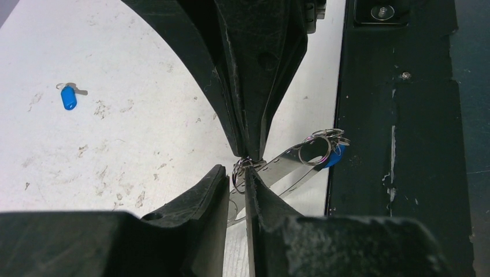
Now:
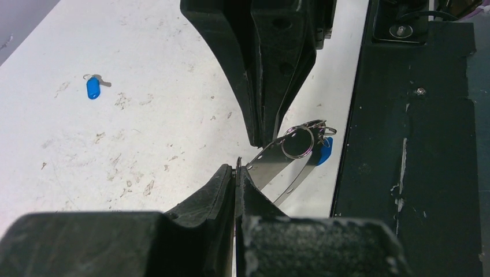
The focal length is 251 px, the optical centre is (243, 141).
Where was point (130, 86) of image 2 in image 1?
[108, 93]
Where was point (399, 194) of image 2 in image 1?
[391, 183]
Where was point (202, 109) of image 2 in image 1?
[186, 112]
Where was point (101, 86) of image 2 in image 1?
[77, 95]
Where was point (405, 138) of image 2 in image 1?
[393, 126]
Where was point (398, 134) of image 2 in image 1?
[387, 121]
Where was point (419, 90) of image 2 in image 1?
[404, 75]
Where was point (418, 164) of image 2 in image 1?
[407, 151]
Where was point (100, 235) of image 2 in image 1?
on the gripper
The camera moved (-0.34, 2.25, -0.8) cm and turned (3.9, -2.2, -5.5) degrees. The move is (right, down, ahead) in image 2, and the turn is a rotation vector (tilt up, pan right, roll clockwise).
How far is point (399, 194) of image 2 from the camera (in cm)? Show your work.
Same point in image 1: (391, 183)
Lens distortion: small
Corrected for the turn = (391, 183) rotated by (-3.9, 2.2, 5.5) degrees = (401, 217)
Shift in y = 217 - 194 = 23 px
Pixels from centre = 217 - 141 = 76 px
Depth = (focal length * move down - pixels from centre * move ahead) / shift = (251 * 2.25 - 76 * (-0.8)) / 23 = (564.75 - (-60.8)) / 23 = 625.55 / 23 = 27.2 cm
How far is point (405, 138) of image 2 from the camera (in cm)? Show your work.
Same point in image 1: (393, 126)
Lens distortion: small
Corrected for the turn = (393, 126) rotated by (-3.9, 2.2, 5.5) degrees = (406, 158)
Shift in y = 158 - 138 = 20 px
Pixels from centre = 158 - 141 = 17 px
Depth = (focal length * move down - pixels from centre * move ahead) / shift = (251 * 2.25 - 17 * (-0.8)) / 20 = (564.75 - (-13.6)) / 20 = 578.35 / 20 = 28.9 cm
